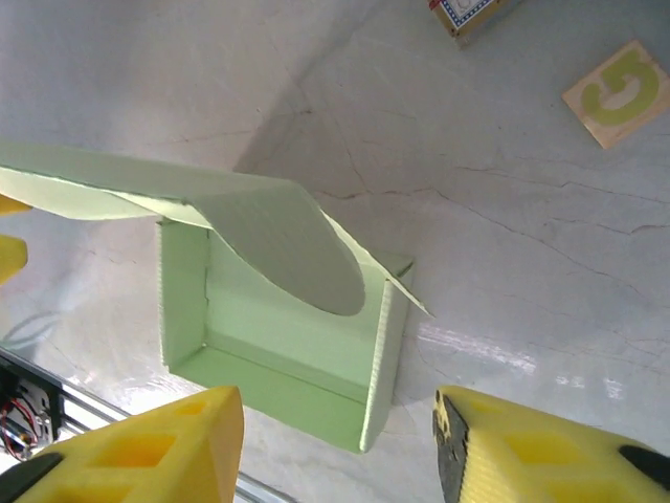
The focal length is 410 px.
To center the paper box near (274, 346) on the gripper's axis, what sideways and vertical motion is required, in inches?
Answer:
It's 1.6 inches left and 4.4 inches down.
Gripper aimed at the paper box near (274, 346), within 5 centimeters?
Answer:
Nope
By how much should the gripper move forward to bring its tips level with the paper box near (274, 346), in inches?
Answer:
About 6.3 inches, forward only.
